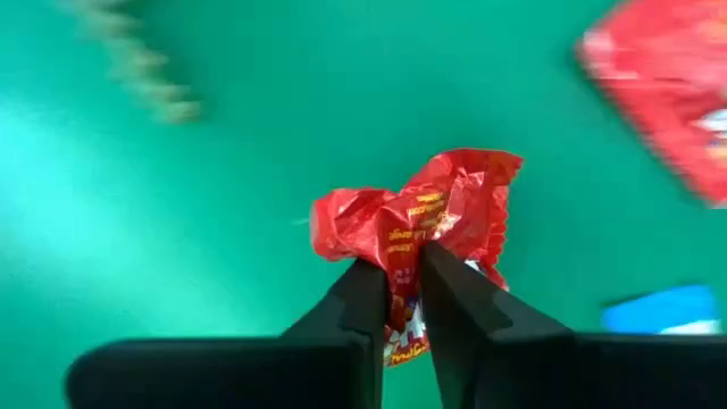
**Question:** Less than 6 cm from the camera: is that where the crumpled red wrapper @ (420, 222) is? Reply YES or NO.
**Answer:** NO

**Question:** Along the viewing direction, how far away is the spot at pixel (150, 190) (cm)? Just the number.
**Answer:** 18.0

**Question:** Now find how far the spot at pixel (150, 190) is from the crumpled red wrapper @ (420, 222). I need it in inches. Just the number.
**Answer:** 5.7

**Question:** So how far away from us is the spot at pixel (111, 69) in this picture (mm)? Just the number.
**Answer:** 172

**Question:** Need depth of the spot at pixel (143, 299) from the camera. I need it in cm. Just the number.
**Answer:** 19.4

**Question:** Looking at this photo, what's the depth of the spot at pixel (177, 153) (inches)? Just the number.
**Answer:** 6.8

